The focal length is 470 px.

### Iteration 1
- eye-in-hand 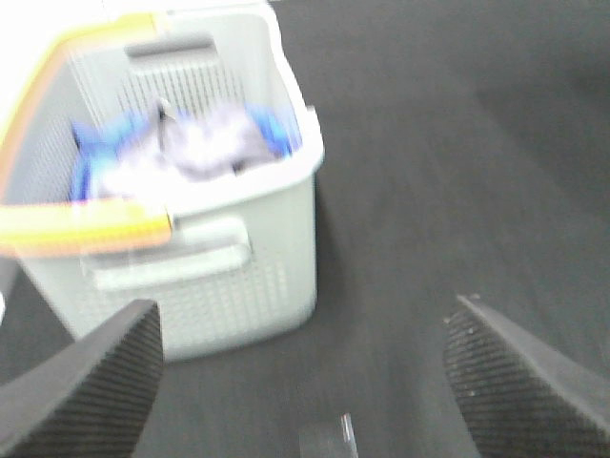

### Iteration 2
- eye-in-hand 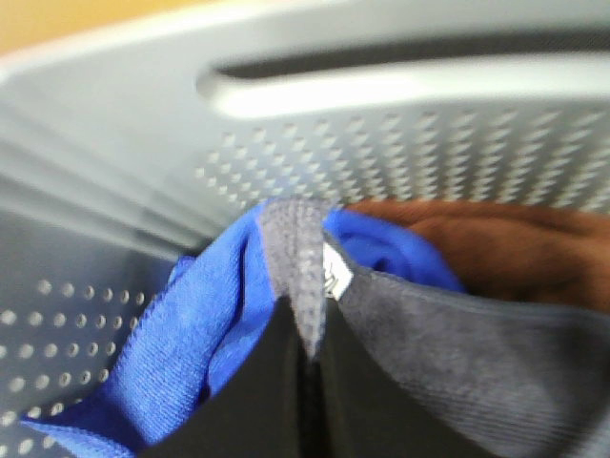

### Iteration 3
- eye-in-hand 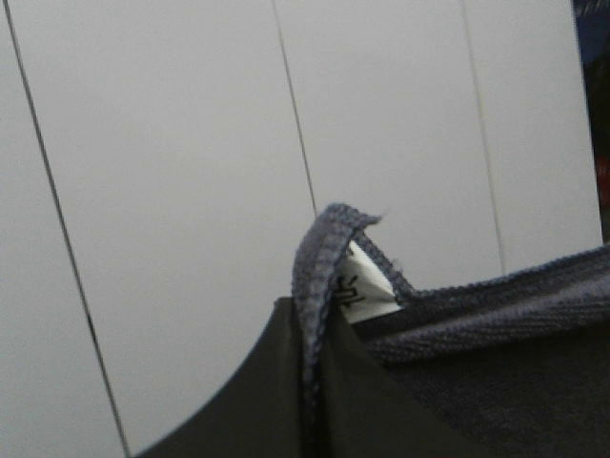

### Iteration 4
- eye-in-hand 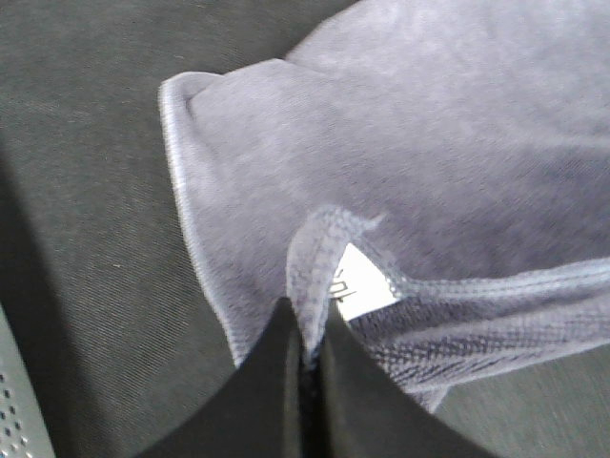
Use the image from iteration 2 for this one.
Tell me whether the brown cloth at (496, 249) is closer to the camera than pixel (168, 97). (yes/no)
no

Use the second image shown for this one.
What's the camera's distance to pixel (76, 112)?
Roughly 131mm from the viewpoint.

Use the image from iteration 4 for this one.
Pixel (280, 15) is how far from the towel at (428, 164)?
Roughly 157mm in a straight line.

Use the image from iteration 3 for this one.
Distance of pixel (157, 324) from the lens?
I'd estimate 725mm.

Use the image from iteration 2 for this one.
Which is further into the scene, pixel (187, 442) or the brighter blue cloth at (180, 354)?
Looks like the brighter blue cloth at (180, 354).

